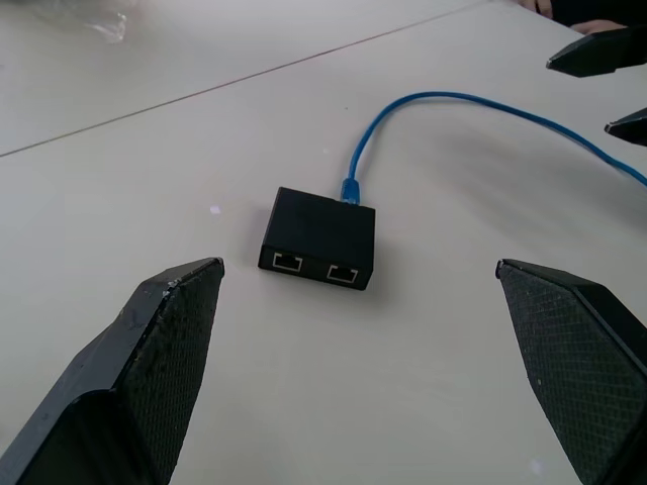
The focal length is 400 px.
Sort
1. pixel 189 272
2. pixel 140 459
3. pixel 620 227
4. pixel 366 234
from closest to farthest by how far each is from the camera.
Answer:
1. pixel 140 459
2. pixel 189 272
3. pixel 366 234
4. pixel 620 227

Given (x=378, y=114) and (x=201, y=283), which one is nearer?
(x=201, y=283)

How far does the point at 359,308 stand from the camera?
0.182 m

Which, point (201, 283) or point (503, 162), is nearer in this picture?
point (201, 283)

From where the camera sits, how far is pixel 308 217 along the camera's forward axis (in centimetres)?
19.6

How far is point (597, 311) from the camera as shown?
0.223 feet

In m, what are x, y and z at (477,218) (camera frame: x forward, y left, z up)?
(0.247, -0.096, 0.016)

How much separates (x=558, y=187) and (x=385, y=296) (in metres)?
0.193

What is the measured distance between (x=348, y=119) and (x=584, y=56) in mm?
154

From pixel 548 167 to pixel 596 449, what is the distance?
29.6cm

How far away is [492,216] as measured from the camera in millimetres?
253

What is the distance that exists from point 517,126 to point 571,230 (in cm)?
12.3

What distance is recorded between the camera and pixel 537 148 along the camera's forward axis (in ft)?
1.073

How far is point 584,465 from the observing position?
0.066m

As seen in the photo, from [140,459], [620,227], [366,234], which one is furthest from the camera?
[620,227]

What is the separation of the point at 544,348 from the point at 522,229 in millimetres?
192

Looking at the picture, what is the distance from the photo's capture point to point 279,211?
0.635 ft

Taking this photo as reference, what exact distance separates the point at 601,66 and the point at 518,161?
7.9cm

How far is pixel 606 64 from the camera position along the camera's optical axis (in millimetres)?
248

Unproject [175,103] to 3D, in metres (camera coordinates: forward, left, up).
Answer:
(0.255, 0.095, 0.091)

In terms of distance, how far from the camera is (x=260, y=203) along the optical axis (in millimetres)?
215

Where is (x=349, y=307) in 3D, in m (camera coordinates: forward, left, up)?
(0.182, -0.012, -0.029)
